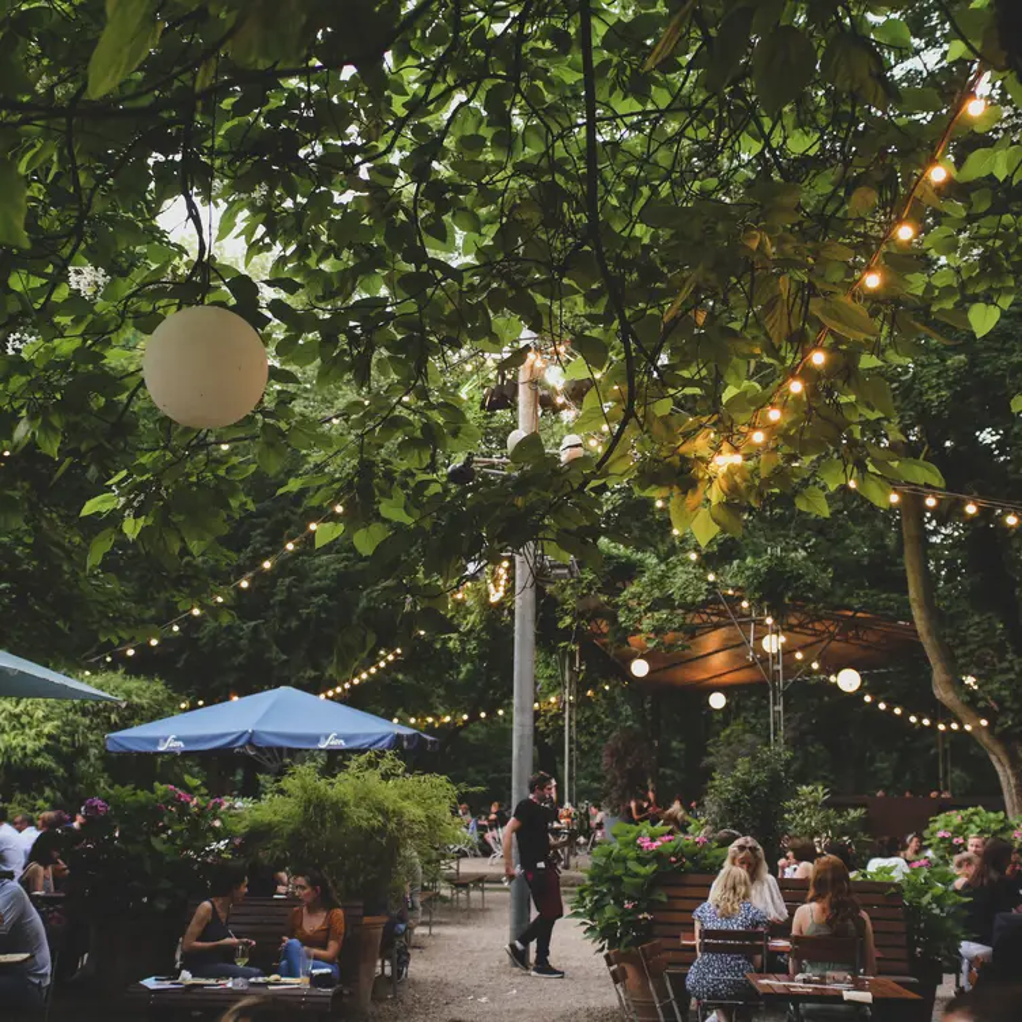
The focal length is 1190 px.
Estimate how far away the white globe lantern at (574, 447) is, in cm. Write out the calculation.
Opposite edges: (566, 435), (566, 464)
True size ≈ 27.5 cm
Size in the image = 464 - 435 = 29 px
Depth = focal length * true size / size in the image = 1190 * 27.5 / 29 = 1128.4 cm
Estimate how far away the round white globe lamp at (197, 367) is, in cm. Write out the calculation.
Opposite edges: (142, 367), (268, 367)
True size ≈ 28.2 cm
Size in the image = 268 - 142 = 126 px
Depth = focal length * true size / size in the image = 1190 * 28.2 / 126 = 266.3 cm
